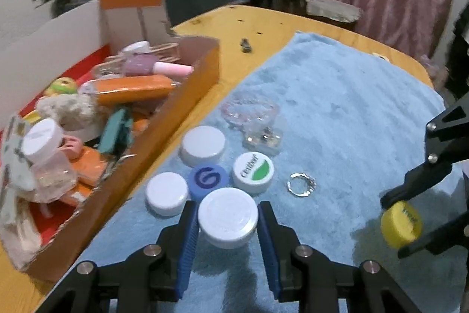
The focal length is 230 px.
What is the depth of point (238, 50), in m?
0.334
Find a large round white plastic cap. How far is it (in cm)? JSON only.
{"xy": [228, 217], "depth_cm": 10.9}
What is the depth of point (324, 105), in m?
0.237
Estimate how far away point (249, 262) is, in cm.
13.6
